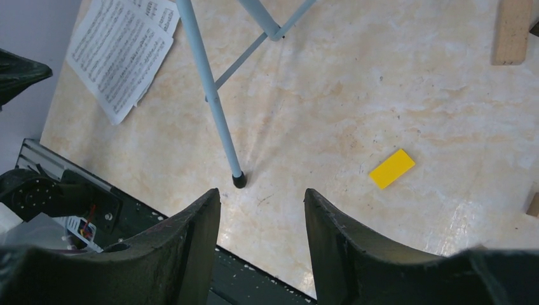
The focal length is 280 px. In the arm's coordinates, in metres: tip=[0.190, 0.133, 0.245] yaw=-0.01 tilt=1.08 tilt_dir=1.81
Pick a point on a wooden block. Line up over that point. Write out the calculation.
Wooden block: at (508, 47)
Going straight down, the gripper lands at: (338, 195)
Error right in the picture ≈ 0.190 m
Error up in the picture ≈ 0.159 m
Picture right, in the arm's axes = (cos(yaw), sin(yaw)) = (cos(-0.01), sin(-0.01)) = (1.000, -0.010)
Picture up, in the arm's axes = (-sin(yaw), cos(yaw)) = (0.010, 1.000)
Move = error right · picture right + error up · picture up = 0.190 · (1.000, -0.010) + 0.159 · (0.010, 1.000) = (0.192, 0.157) m
Goal = tip + move = (0.190, 0.133) + (0.192, 0.157) = (0.382, 0.290) m
Length of the move = √(0.192² + 0.157²) = 0.248 m
Lined up to begin with (within 0.02 m)? 0.248 ≥ 0.02, so no
